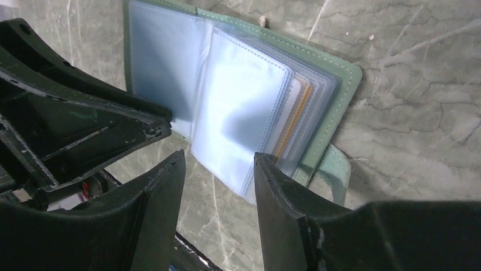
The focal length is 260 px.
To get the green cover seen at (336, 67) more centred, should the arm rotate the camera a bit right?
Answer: yes
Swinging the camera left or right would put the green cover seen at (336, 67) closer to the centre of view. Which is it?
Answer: right
